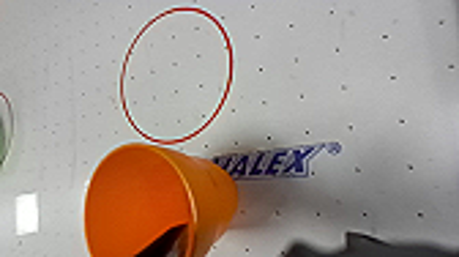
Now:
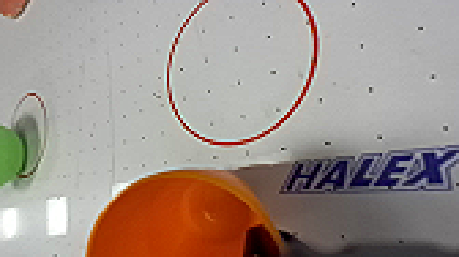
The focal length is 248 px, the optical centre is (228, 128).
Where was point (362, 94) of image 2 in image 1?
[259, 106]
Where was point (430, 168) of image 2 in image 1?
[297, 160]
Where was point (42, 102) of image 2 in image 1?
[7, 99]
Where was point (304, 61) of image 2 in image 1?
[223, 78]
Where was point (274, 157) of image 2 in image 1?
[200, 153]
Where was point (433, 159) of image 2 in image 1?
[298, 155]
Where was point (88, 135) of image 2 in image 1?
[51, 132]
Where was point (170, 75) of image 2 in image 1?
[124, 82]
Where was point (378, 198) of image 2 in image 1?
[266, 183]
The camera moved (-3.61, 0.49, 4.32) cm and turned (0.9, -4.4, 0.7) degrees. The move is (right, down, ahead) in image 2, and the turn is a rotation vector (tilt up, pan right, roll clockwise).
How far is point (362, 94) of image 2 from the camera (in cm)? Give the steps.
In image 1: (259, 106)
Lens distortion: small
Corrected for the turn = (259, 106) rotated by (-0.9, 4.4, -0.7) degrees = (278, 109)
Shift in x = 278 - 362 = -84 px
Pixels from centre = 278 - 228 = 50 px
Depth = (focal length * move right - pixels from centre * move ahead) / shift = (248 * (-3.61) - 50 * 4.32) / (-84) = (-895.28 - 216) / (-84) = -1111.28 / (-84) = 13.2 cm
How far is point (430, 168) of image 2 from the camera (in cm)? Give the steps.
In image 1: (297, 160)
Lens distortion: small
Corrected for the turn = (297, 160) rotated by (-0.9, 4.4, -0.7) degrees = (319, 164)
Shift in x = 319 - 430 = -111 px
Pixels from centre = 319 - 228 = 91 px
Depth = (focal length * move right - pixels from centre * move ahead) / shift = (248 * (-3.61) - 91 * 4.32) / (-111) = (-895.28 - 393.12) / (-111) = -1288.4 / (-111) = 11.6 cm
